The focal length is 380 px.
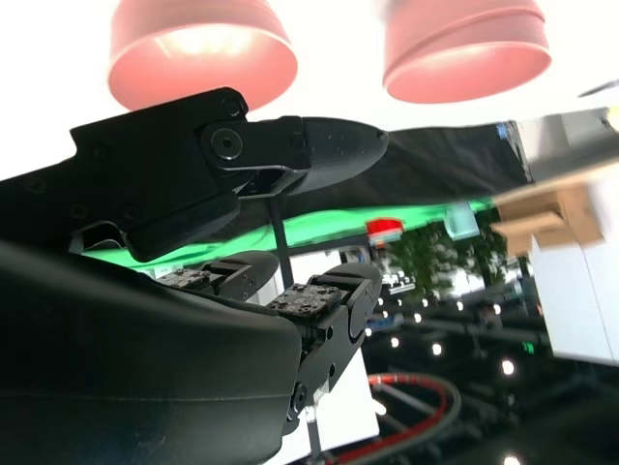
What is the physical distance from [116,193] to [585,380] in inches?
196.95

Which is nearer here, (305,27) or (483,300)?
(305,27)

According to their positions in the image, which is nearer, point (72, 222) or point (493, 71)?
point (72, 222)

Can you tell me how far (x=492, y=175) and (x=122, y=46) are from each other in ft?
3.239

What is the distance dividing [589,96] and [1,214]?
855 millimetres

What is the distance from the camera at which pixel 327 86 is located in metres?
0.432

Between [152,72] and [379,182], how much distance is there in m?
0.754

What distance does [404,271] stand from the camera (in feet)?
13.741

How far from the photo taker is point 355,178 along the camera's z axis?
0.971m

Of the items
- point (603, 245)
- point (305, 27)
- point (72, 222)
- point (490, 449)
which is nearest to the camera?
point (72, 222)

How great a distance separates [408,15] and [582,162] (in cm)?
184.7

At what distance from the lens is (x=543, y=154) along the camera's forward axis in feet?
6.054

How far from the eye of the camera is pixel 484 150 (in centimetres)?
99.2

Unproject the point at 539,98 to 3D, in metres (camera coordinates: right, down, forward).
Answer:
(0.396, -0.238, 0.659)

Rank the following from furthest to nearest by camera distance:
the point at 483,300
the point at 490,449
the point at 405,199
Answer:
the point at 483,300 > the point at 490,449 > the point at 405,199

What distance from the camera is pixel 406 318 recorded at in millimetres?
5378

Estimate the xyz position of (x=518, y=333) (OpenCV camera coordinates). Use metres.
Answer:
(2.628, 1.256, 4.812)

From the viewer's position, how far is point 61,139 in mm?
397

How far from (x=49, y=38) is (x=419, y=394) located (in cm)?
473.3

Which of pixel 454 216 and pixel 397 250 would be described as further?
pixel 397 250

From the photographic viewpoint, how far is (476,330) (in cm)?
533.7

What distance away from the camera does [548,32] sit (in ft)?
1.408

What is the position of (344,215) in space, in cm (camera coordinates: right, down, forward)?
(8.0, -4.7, 93.5)
